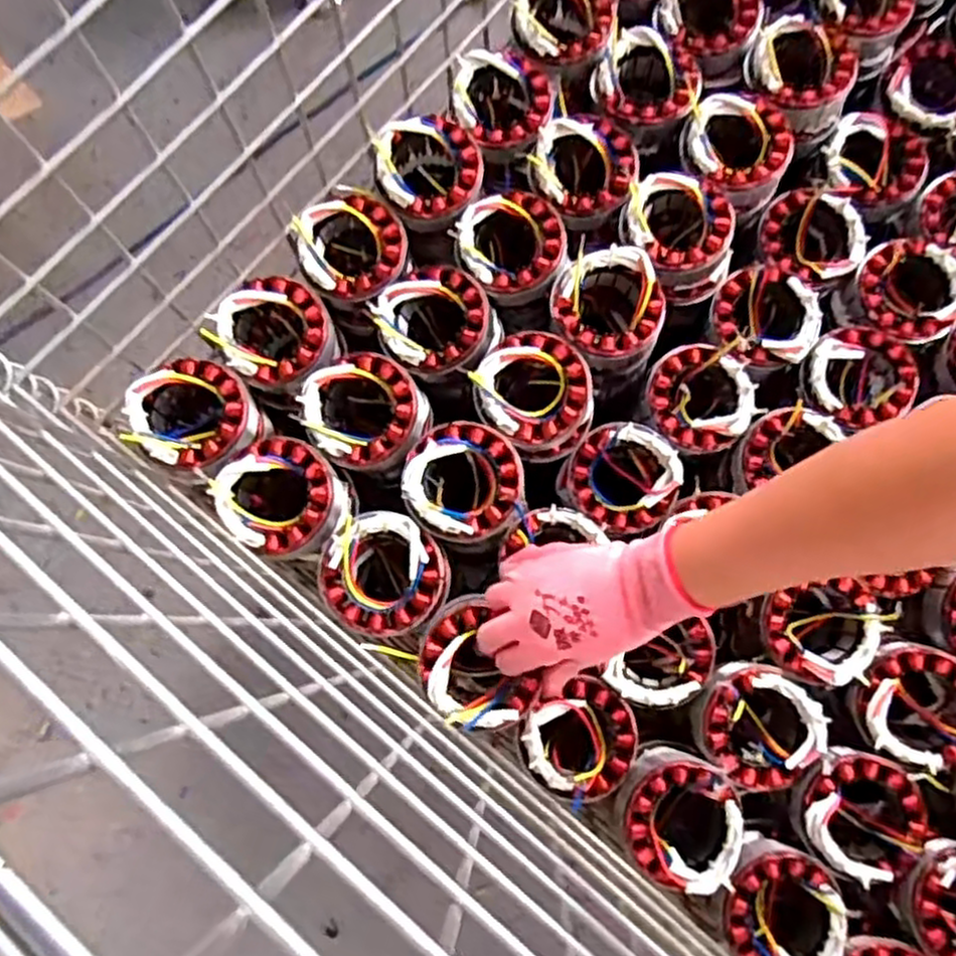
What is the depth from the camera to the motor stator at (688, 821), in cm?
54.8
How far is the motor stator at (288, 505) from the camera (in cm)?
56.0
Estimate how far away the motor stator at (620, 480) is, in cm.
61.7
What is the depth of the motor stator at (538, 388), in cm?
58.6
